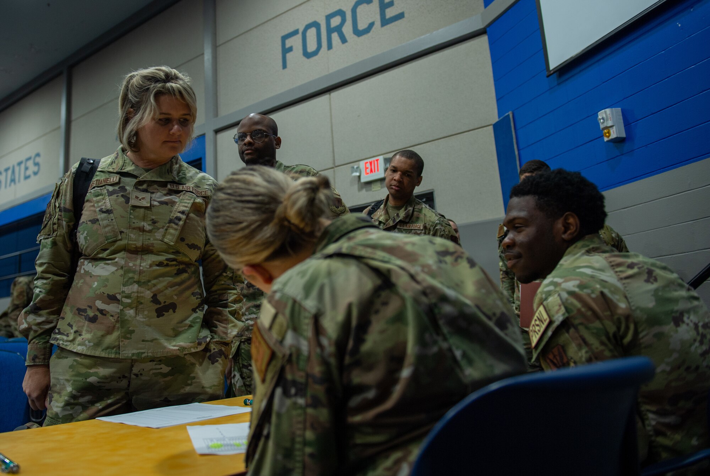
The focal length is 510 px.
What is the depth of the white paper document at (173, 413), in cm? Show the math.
Opposite edges: (96, 419), (250, 408)
Actual size: about 37.4 cm
Apparent size = sqrt((250 - 96)^2 + (419 - 408)^2) = 154 px
Depth = focal length * actual size / apparent size = 510 * 37.4 / 154 = 123.9 cm
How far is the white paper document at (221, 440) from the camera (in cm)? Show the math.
Opposite edges: (188, 432), (249, 429)
Actual size: about 11.6 cm
Apparent size = sqrt((249 - 188)^2 + (432 - 429)^2) = 61 px
Depth = focal length * actual size / apparent size = 510 * 11.6 / 61 = 97.0 cm
